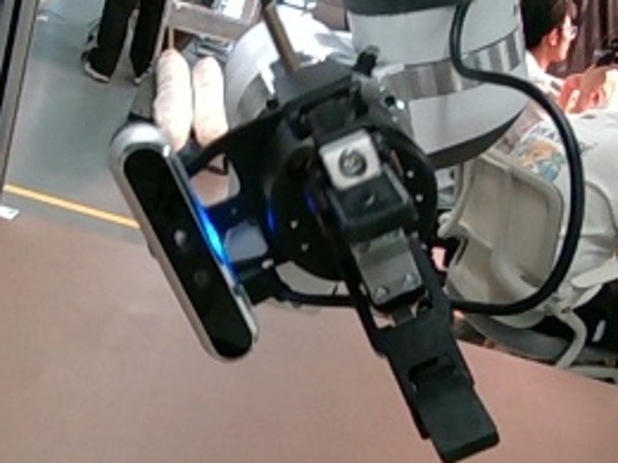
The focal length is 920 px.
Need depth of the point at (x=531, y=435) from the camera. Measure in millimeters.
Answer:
Maybe 1264 millimeters.
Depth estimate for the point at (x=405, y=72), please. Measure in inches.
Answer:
The camera is 19.5 inches from the point at (x=405, y=72).
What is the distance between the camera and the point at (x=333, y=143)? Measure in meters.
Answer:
About 0.394 meters from the camera.
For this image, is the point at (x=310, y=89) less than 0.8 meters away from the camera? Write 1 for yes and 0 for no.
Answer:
1
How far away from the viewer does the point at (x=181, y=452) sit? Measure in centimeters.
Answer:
Estimated at 98.7 centimeters.
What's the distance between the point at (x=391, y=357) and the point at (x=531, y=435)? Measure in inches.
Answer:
About 36.3 inches apart.
